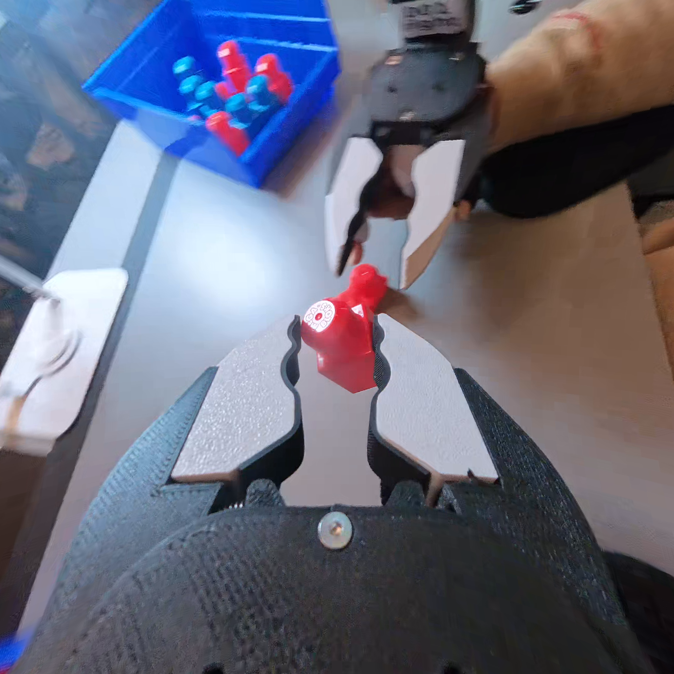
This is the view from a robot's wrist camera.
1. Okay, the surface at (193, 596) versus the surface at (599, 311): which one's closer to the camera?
surface at (193, 596)
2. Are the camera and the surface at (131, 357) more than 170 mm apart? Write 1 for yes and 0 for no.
1
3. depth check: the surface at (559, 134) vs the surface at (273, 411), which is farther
surface at (559, 134)
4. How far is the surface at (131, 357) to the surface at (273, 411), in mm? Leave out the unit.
366
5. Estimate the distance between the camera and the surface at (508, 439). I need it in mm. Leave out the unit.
71
